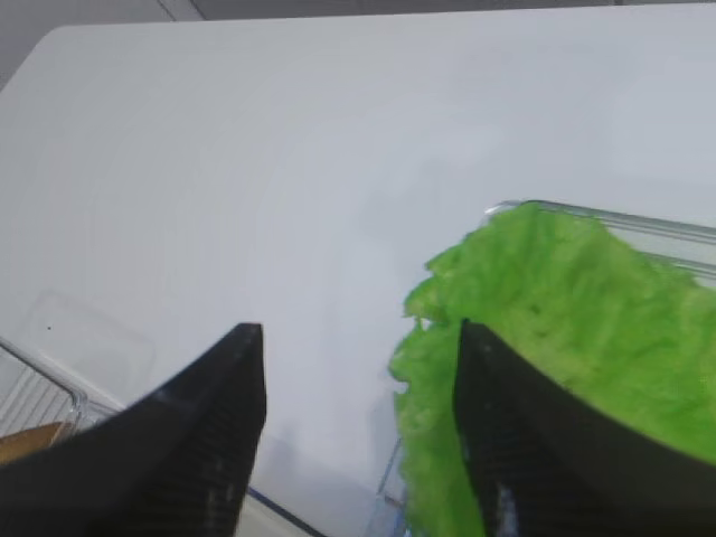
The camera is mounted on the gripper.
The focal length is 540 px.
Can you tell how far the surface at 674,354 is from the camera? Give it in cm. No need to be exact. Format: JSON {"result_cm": 19}
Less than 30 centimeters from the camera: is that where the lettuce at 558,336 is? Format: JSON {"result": true}
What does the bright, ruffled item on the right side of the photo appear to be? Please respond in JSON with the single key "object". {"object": "lettuce"}
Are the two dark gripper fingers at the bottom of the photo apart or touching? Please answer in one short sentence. The two gripper fingers are apart.
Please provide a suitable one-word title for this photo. Greenery
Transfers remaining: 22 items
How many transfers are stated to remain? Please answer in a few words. 22 items
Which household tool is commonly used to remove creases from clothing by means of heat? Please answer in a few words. A clothes iron
